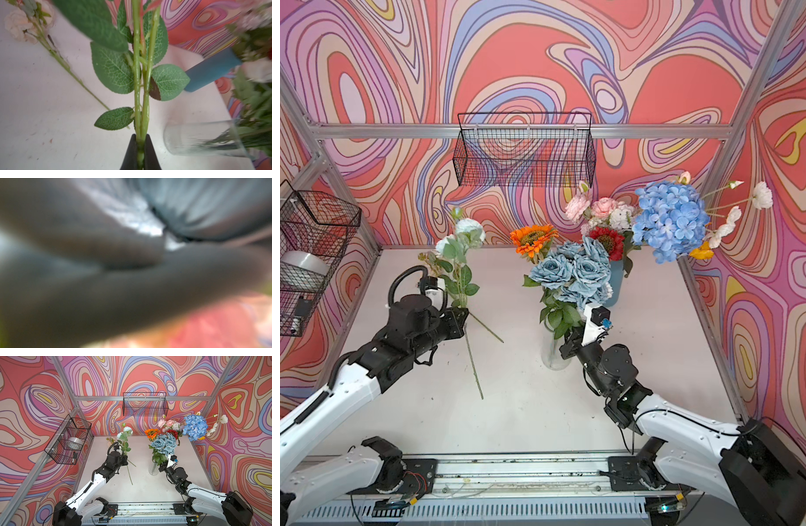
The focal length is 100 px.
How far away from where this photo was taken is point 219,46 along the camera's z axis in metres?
0.670

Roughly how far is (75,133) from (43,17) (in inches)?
12.49

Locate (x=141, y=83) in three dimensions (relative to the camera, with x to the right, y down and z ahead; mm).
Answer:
(5, -2, 89)

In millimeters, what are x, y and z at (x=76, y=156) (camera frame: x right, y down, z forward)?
(-130, 147, 228)

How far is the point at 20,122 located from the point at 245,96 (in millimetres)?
449

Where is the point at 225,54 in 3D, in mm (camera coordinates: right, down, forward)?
(309, -98, 332)

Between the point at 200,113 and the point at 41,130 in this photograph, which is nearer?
the point at 41,130

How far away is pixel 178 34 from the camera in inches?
22.82

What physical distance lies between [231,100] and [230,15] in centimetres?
45.3

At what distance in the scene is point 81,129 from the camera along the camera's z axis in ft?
0.821

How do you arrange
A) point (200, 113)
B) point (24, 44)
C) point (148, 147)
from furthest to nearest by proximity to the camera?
point (200, 113) > point (24, 44) > point (148, 147)

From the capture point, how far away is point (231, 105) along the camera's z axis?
1.957 feet

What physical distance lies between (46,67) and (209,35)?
818 millimetres

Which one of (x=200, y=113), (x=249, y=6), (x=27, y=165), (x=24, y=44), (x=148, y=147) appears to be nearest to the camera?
(x=148, y=147)

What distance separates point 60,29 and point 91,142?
343mm

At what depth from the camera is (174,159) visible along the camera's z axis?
0.318m

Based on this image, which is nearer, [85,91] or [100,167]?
[100,167]

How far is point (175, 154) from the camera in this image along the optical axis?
1.039 ft

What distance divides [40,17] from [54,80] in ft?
0.581

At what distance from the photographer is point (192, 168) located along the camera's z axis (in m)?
0.328

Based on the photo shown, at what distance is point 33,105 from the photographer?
0.764ft

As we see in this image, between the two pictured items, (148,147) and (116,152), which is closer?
(148,147)

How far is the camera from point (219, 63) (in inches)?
13.66
